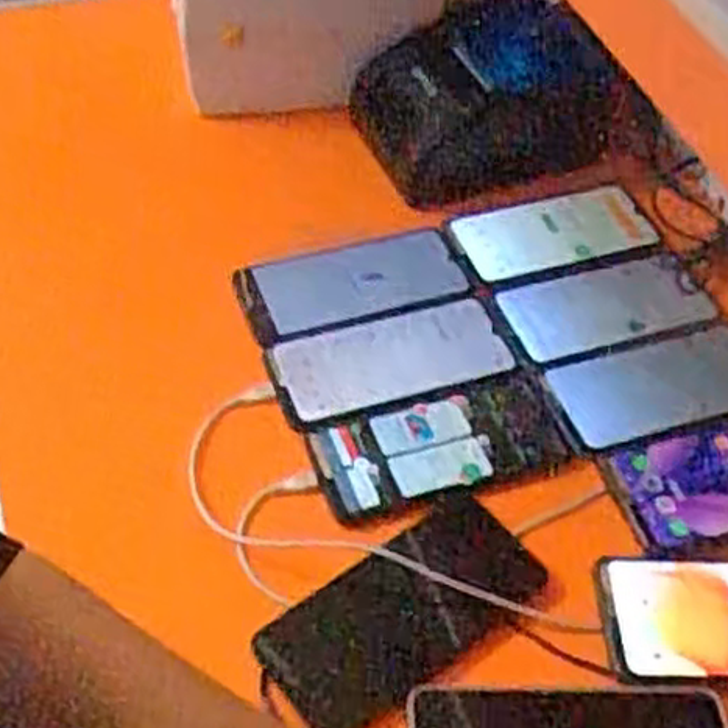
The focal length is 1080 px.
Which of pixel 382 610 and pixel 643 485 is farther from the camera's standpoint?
pixel 643 485

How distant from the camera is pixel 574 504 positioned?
2.224ft

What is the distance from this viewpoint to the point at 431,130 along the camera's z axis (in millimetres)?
910

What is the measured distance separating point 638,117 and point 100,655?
1.983 ft

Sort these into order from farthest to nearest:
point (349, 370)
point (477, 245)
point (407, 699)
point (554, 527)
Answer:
point (477, 245)
point (349, 370)
point (554, 527)
point (407, 699)

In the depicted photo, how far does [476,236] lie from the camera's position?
2.686ft

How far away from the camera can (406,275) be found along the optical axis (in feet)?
2.588

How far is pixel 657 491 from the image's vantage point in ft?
2.230

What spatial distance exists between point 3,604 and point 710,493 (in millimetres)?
438

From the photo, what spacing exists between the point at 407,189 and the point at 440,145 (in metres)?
0.063

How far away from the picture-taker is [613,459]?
0.693 metres

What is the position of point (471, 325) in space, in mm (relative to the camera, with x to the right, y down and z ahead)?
(76, -28, 763)

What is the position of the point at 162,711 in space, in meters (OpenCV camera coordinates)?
(-0.080, 0.139, 0.433)

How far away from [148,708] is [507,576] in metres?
0.268

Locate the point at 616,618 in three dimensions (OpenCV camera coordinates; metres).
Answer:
(0.145, 0.146, 0.632)

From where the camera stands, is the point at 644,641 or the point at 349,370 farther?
the point at 349,370

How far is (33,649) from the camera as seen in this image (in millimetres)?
442

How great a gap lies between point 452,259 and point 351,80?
20.3cm

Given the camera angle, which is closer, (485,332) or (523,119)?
(485,332)

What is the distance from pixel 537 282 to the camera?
0.794 metres

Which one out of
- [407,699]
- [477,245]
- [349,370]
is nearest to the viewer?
[407,699]

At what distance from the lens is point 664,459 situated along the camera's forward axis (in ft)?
2.278

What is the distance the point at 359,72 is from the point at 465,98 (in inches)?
3.65
